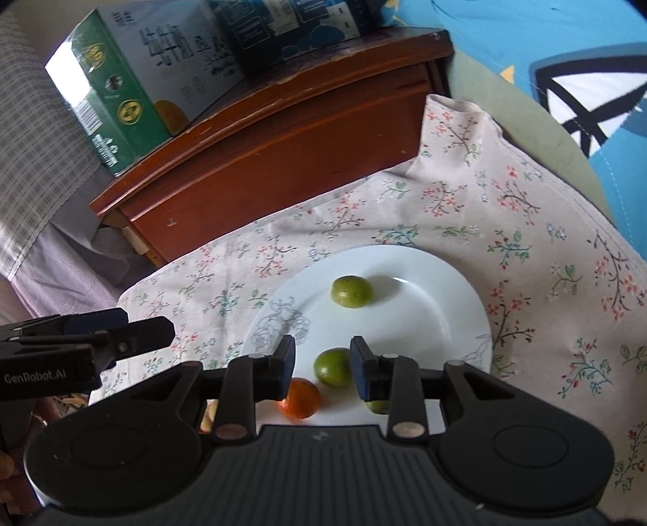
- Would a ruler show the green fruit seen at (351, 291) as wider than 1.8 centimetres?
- yes
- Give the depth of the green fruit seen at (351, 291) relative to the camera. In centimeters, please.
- I'd say 24.3 centimetres.
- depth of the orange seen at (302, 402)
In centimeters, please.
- About 19.6 centimetres from the camera.
